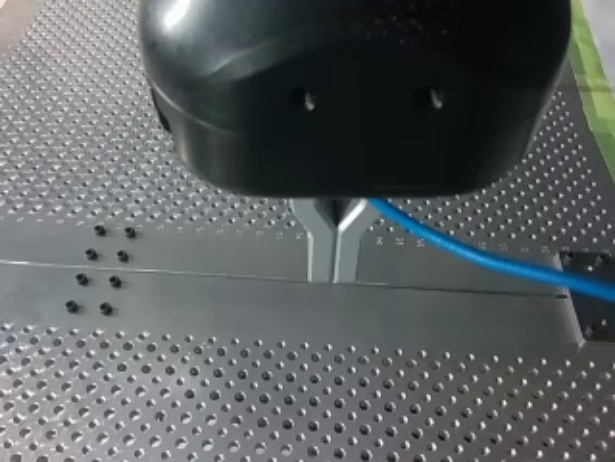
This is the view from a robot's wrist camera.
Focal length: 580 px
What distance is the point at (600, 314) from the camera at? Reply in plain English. It's about 52.6 centimeters away.
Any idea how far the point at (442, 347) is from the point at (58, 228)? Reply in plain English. It's about 38.3 centimeters.
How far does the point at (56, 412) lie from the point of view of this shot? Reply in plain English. Around 45.1 centimeters.
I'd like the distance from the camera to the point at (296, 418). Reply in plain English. 45.4 centimeters.
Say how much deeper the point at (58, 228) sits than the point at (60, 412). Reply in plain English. About 12.2 centimeters.
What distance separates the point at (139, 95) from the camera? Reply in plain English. 71.9 centimeters or so.
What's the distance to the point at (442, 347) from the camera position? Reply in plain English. The depth is 50.2 centimeters.
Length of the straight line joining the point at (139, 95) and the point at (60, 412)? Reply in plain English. 41.0 centimeters or so.
